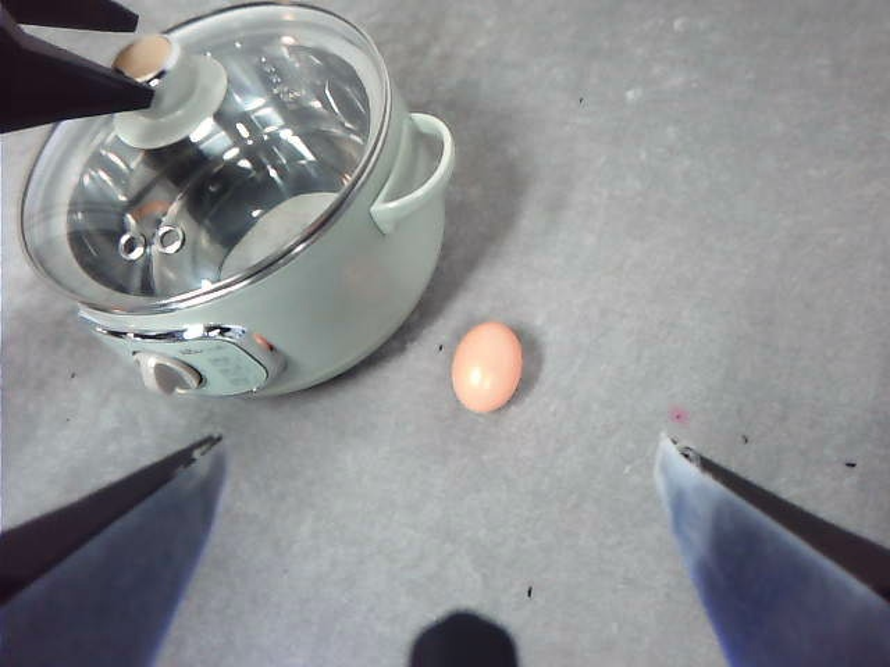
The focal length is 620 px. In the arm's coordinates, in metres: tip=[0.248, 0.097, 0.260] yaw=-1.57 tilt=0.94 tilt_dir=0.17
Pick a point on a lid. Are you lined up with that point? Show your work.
Lid: at (209, 152)
Where the gripper would land if lowered straight down: (549, 614)
Error right in the picture ≈ -0.216 m
Error up in the picture ≈ 0.298 m
Picture right, in the arm's axes = (cos(yaw), sin(yaw)) = (cos(-1.57), sin(-1.57)) = (0.001, -1.000)
Picture up, in the arm's axes = (-sin(yaw), cos(yaw)) = (1.000, 0.001)
Move = error right × picture right + error up × picture up = -0.216 × (0.001, -1.000) + 0.298 × (1.000, 0.001) = (0.298, 0.216) m
Target = tip + move = (0.248, 0.097) + (0.298, 0.216) = (0.546, 0.313) m
Distance to move = √(0.298² + 0.216²) = 0.368 m
Lined up (within 0.02 m)? 0.368 ≥ 0.02, so no
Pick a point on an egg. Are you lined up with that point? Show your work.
Egg: at (486, 366)
Where the gripper would land if lowered straight down: (549, 614)
Error right in the picture ≈ -0.025 m
Error up in the picture ≈ 0.131 m
Picture right, in the arm's axes = (cos(yaw), sin(yaw)) = (cos(-1.57), sin(-1.57)) = (0.001, -1.000)
Picture up, in the arm's axes = (-sin(yaw), cos(yaw)) = (1.000, 0.001)
Move = error right × picture right + error up × picture up = -0.025 × (0.001, -1.000) + 0.131 × (1.000, 0.001) = (0.131, 0.025) m
Target = tip + move = (0.248, 0.097) + (0.131, 0.025) = (0.379, 0.122) m
Distance to move = √(0.131² + 0.025²) = 0.133 m
Lined up (within 0.02 m)? 0.133 ≥ 0.02, so no
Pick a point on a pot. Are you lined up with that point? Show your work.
Pot: at (326, 300)
Where the gripper would land if lowered straight down: (549, 614)
Error right in the picture ≈ -0.107 m
Error up in the picture ≈ 0.152 m
Picture right, in the arm's axes = (cos(yaw), sin(yaw)) = (cos(-1.57), sin(-1.57)) = (0.001, -1.000)
Picture up, in the arm's axes = (-sin(yaw), cos(yaw)) = (1.000, 0.001)
Move = error right × picture right + error up × picture up = -0.107 × (0.001, -1.000) + 0.152 × (1.000, 0.001) = (0.152, 0.107) m
Target = tip + move = (0.248, 0.097) + (0.152, 0.107) = (0.400, 0.204) m
Distance to move = √(0.152² + 0.107²) = 0.186 m
Lined up (within 0.02 m)? 0.186 ≥ 0.02, so no
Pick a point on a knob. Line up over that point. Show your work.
Knob: at (167, 86)
Where the gripper would land if lowered straight down: (549, 614)
Error right in the picture ≈ -0.169 m
Error up in the picture ≈ 0.234 m
Picture right, in the arm's axes = (cos(yaw), sin(yaw)) = (cos(-1.57), sin(-1.57)) = (0.001, -1.000)
Picture up, in the arm's axes = (-sin(yaw), cos(yaw)) = (1.000, 0.001)
Move = error right × picture right + error up × picture up = -0.169 × (0.001, -1.000) + 0.234 × (1.000, 0.001) = (0.234, 0.169) m
Target = tip + move = (0.248, 0.097) + (0.234, 0.169) = (0.482, 0.266) m
Distance to move = √(0.234² + 0.169²) = 0.289 m
Lined up before the move (within 0.02 m)? 0.289 ≥ 0.02, so no
